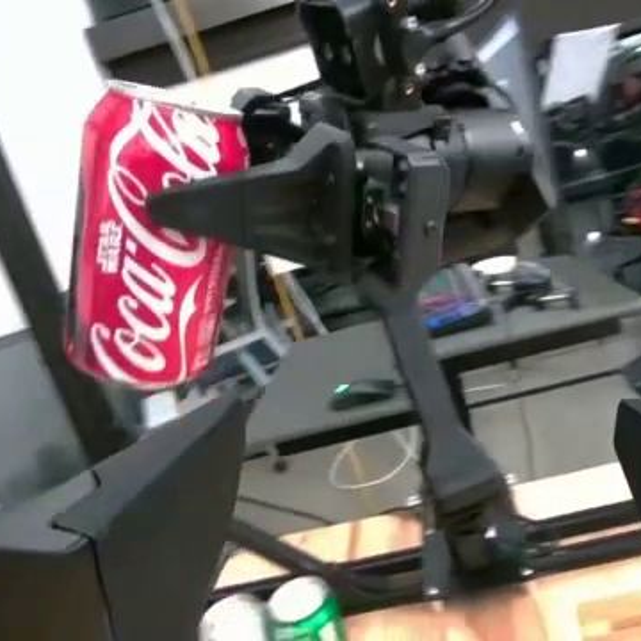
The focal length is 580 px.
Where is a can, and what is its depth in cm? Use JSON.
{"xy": [157, 241], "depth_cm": 23.4}
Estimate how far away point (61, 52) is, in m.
3.183
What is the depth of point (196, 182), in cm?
22.4
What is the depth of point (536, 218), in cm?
34.2
